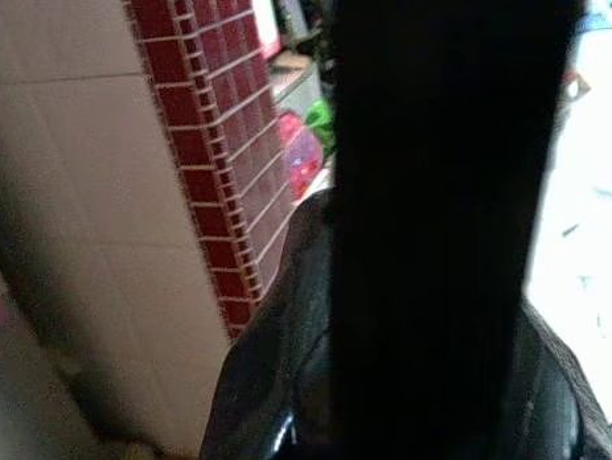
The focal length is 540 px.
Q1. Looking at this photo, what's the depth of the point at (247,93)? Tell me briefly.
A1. That's 695mm.

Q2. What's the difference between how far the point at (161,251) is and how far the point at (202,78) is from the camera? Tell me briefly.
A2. Looks like 166mm.

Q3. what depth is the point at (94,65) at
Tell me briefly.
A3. I'd estimate 635mm.

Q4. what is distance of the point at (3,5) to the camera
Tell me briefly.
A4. Looks like 637mm.

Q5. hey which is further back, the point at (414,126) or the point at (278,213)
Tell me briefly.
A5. The point at (278,213), it's more distant.

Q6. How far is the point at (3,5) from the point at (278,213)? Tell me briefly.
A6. roughly 418mm

